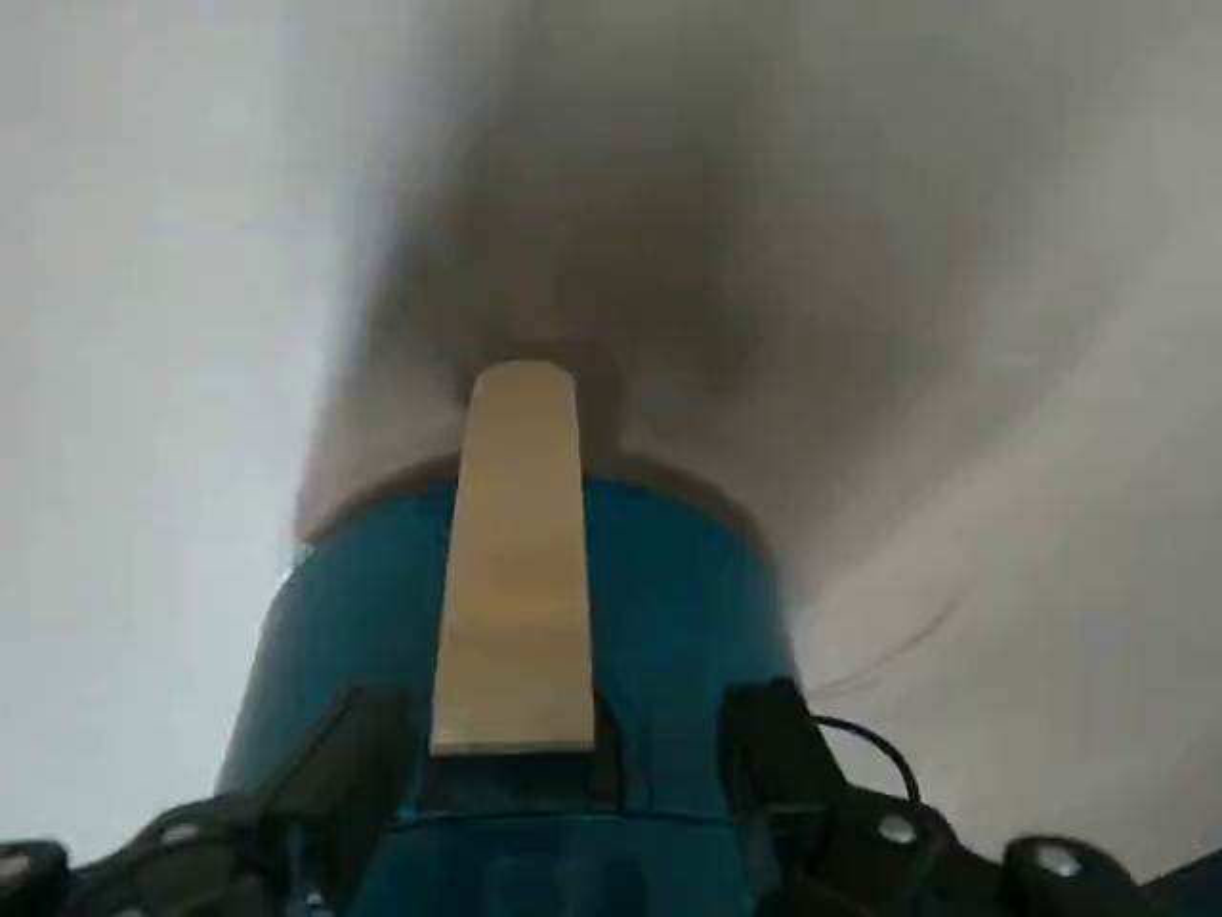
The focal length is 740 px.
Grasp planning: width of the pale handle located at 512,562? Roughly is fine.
3 centimeters
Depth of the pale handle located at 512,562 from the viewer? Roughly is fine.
18 centimeters
